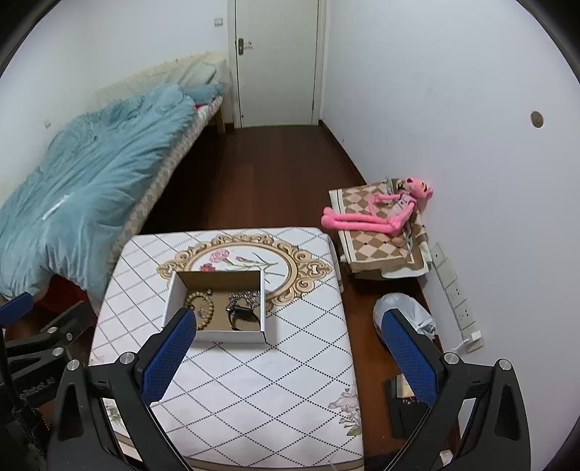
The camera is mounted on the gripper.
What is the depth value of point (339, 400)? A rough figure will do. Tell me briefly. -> About 314 mm.
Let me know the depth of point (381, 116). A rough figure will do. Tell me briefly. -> The camera is 1019 mm from point (381, 116).
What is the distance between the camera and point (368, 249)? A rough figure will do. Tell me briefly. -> Its depth is about 830 mm.
